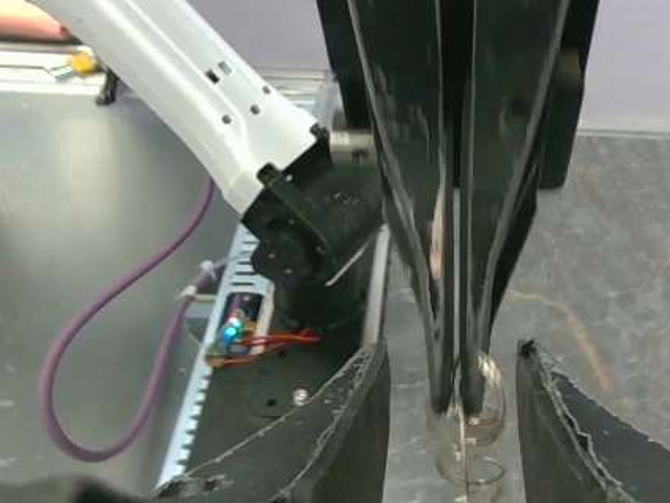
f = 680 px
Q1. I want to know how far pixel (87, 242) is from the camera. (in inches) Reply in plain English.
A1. Looking through the camera, pixel (87, 242) is about 23.7 inches away.

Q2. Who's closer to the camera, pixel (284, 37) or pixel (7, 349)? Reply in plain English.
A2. Comparing how far pixel (284, 37) and pixel (7, 349) are from the camera, the nearer is pixel (7, 349).

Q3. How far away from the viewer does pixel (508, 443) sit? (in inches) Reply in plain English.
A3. The depth at pixel (508, 443) is 17.4 inches.

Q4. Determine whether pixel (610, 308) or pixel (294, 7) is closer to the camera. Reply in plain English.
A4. For pixel (610, 308) versus pixel (294, 7), closer to the camera is pixel (610, 308).

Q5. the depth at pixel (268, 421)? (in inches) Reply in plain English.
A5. Judging by eye, pixel (268, 421) is 18.5 inches from the camera.

